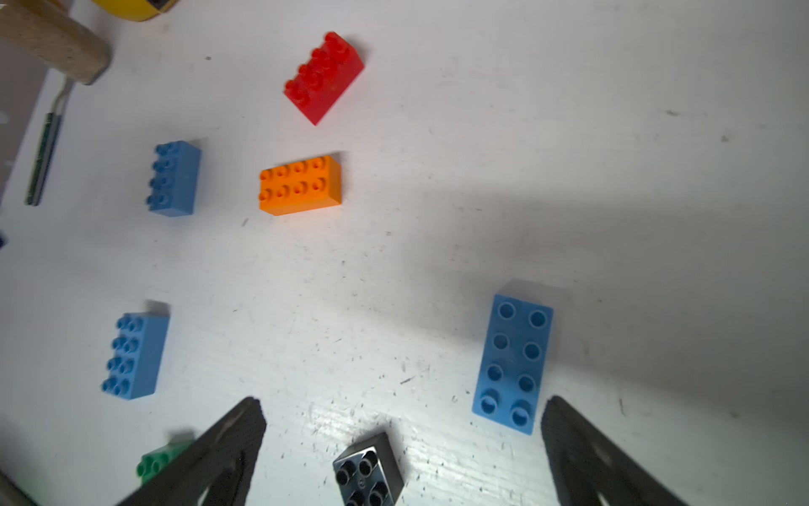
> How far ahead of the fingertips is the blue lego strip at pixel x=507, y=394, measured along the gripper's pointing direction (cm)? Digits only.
4.3
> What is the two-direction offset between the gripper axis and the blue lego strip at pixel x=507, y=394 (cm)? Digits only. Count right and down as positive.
[5.6, 4.7]
